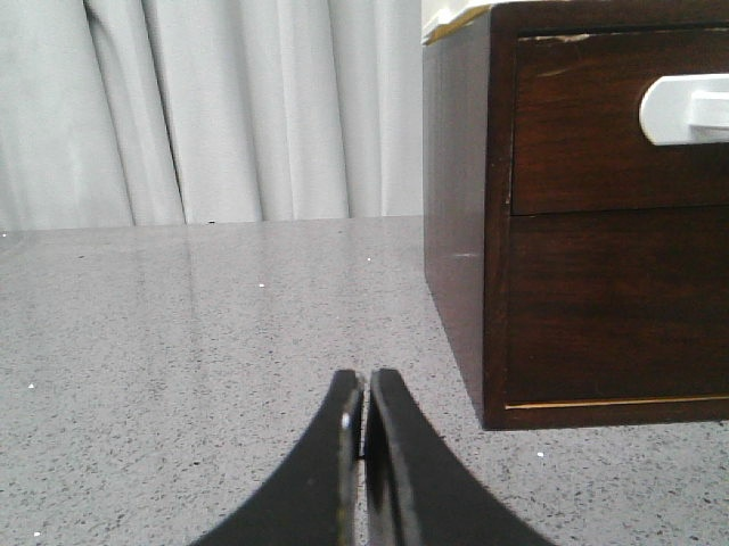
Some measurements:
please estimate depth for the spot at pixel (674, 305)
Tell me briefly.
Around 282 mm.
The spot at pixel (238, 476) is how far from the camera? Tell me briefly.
About 275 mm.
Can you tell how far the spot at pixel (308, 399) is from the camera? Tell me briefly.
I'd estimate 339 mm.
